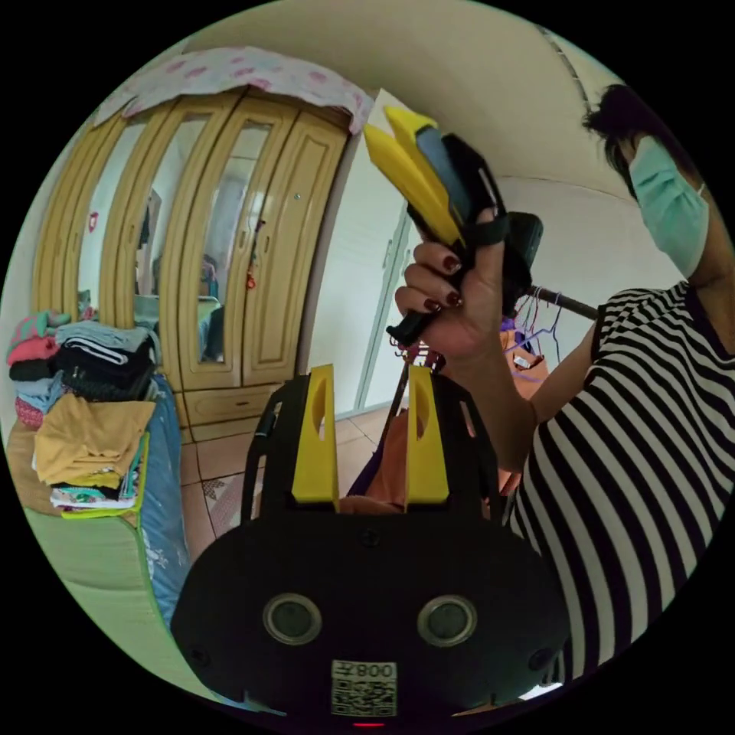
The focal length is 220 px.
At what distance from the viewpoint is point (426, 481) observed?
6.6 centimetres

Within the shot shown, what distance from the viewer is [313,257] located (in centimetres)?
126.7

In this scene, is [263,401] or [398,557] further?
[263,401]

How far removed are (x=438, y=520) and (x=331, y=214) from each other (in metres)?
1.510

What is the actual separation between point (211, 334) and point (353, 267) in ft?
3.317

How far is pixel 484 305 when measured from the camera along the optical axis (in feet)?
0.475

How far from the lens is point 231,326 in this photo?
1157mm

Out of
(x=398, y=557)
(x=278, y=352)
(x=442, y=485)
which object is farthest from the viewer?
(x=278, y=352)

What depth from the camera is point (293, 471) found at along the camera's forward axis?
68 mm

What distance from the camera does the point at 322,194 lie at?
1069 millimetres

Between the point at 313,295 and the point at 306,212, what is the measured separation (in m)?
0.545

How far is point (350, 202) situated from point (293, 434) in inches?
59.26

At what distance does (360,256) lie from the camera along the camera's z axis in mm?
1338

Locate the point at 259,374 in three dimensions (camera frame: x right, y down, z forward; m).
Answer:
(-0.793, -0.004, 1.413)

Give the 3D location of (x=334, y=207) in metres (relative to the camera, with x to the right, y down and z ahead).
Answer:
(-0.230, -1.037, 1.093)

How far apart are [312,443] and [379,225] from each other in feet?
5.325

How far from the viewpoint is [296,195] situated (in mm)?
993

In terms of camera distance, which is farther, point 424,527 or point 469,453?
point 469,453

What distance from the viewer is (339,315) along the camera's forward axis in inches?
57.60

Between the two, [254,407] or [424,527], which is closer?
[424,527]

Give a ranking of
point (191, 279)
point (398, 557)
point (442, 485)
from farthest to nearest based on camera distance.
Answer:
1. point (191, 279)
2. point (442, 485)
3. point (398, 557)

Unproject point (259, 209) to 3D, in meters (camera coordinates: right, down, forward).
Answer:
(-0.645, -0.949, 0.926)

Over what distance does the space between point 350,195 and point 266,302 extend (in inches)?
33.96
